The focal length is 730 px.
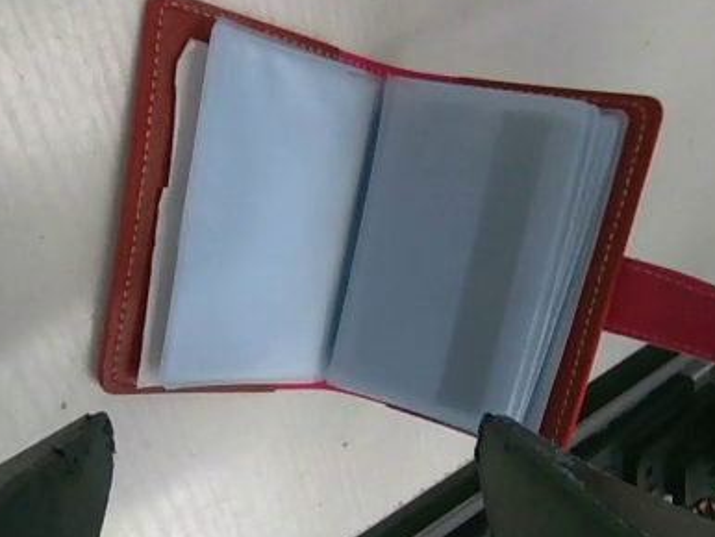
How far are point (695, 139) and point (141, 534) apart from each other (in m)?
0.289

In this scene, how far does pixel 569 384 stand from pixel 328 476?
94mm

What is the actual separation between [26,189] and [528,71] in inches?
6.96

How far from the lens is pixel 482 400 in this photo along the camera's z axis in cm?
20.3

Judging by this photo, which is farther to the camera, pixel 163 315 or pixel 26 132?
pixel 163 315

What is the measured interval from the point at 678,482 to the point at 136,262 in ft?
1.107

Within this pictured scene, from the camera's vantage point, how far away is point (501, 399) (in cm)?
20.0

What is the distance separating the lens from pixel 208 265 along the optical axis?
7.66 inches

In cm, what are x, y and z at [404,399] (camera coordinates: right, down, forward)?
(1.4, 3.9, 21.4)

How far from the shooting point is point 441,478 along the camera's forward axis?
288 mm

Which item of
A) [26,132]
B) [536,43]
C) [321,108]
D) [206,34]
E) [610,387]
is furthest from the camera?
[610,387]

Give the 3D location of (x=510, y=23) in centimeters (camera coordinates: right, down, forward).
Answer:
(5.0, -8.1, 25.7)

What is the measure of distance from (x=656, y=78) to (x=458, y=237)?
159 mm

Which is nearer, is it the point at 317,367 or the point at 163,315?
the point at 163,315

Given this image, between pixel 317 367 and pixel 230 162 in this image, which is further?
pixel 317 367

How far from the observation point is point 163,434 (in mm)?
204

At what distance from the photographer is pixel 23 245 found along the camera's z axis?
0.556 ft

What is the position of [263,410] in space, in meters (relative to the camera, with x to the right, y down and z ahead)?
(-0.030, 0.045, 0.226)

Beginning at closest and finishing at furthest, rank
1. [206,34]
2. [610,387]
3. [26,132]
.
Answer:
[26,132]
[206,34]
[610,387]

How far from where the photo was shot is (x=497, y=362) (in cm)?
20.1

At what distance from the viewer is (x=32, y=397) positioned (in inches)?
7.00

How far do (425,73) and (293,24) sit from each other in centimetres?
4.9

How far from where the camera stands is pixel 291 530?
0.243 metres
